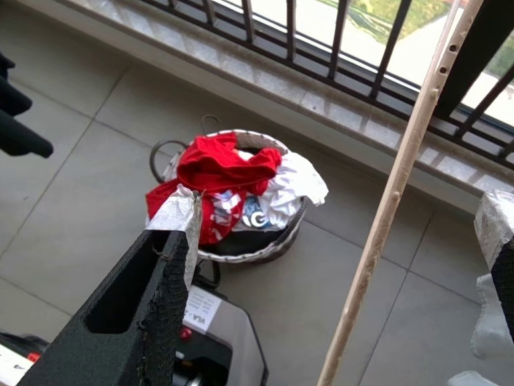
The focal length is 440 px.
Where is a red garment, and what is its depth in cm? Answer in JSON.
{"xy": [214, 172], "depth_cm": 108.5}
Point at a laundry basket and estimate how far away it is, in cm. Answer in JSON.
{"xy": [255, 247], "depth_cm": 111.1}
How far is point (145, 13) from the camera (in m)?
1.317
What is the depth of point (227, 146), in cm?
113.0
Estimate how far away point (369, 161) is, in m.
1.386
